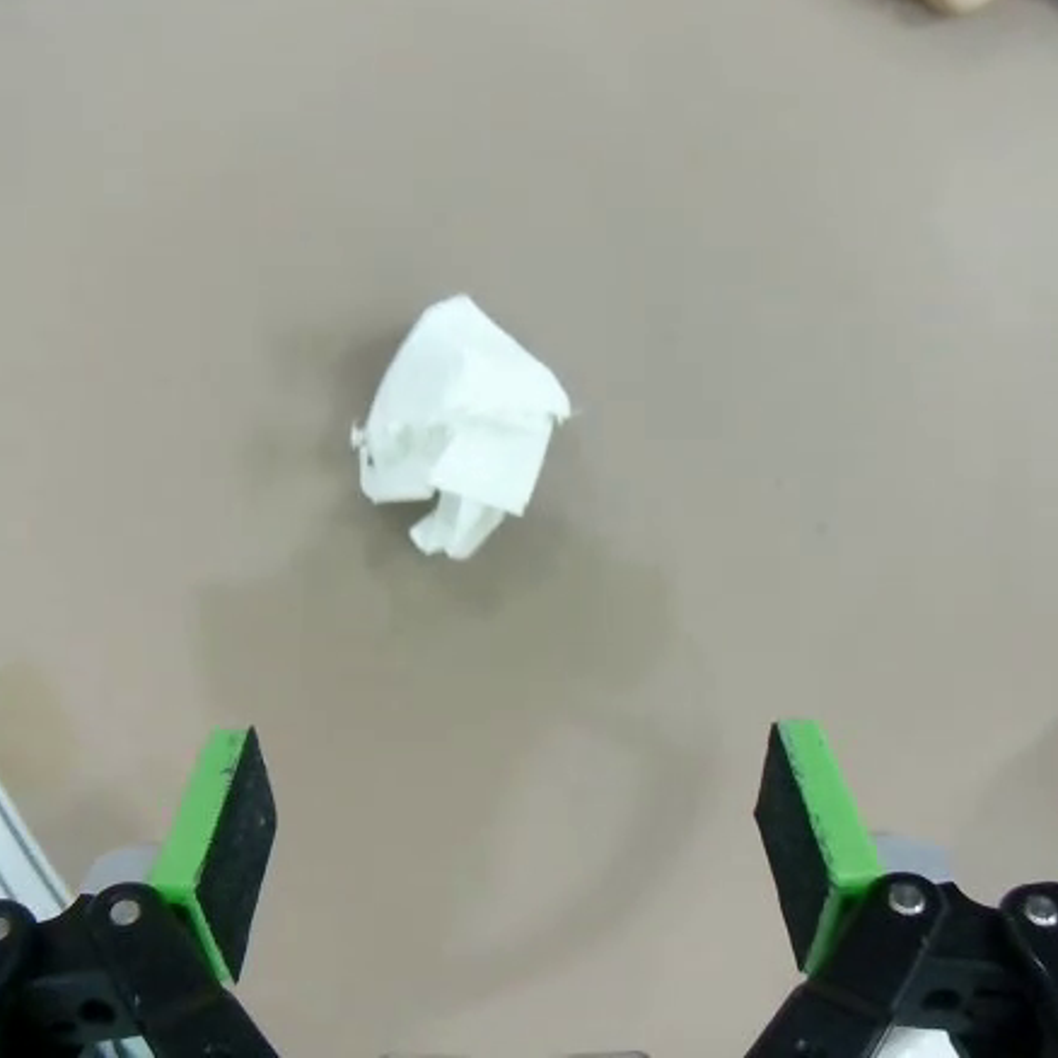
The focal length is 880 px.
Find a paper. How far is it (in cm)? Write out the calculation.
Pixel: (467, 411)
Endpoints: (393, 502), (527, 352)
Apparent span = √((527 - 393)² + (502 - 352)²) = 201 px
Real span ≈ 6.2 cm
Depth = focal length · real span / apparent span = 880 · 6.2 / 201 = 27.1 cm
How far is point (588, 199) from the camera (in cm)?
29.9
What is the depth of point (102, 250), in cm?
27.6
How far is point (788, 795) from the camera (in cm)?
11.5
